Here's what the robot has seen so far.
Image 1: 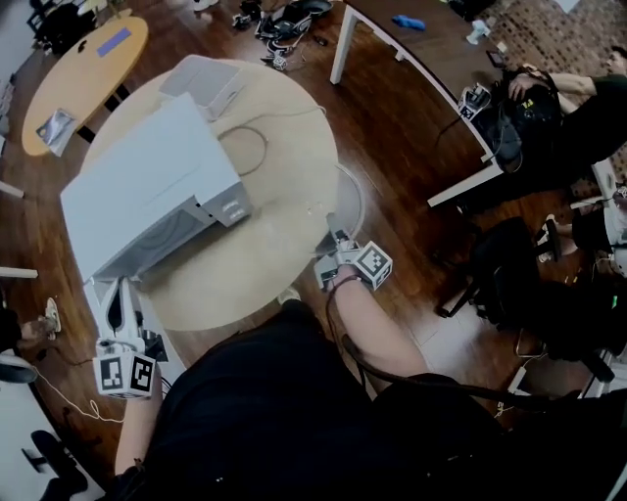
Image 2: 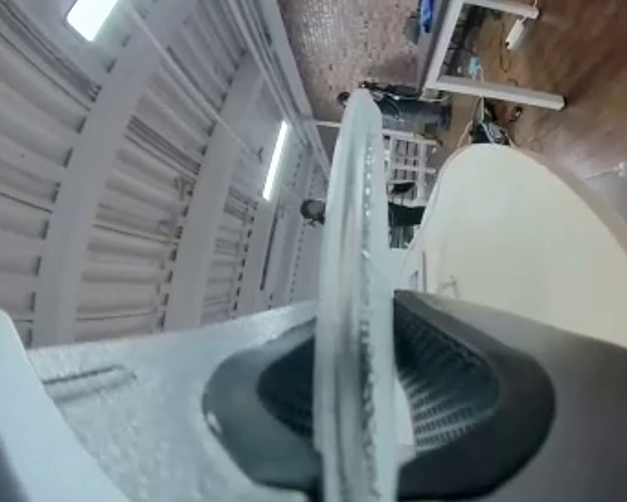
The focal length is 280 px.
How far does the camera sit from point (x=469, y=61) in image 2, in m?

About 2.0 m from the camera.

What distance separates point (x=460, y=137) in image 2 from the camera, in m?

Roughly 2.4 m from the viewpoint.

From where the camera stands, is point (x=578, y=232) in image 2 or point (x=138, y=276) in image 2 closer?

Point (x=578, y=232) in image 2 is closest.

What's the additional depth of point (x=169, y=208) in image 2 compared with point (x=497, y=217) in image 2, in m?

2.6 m, approximately.

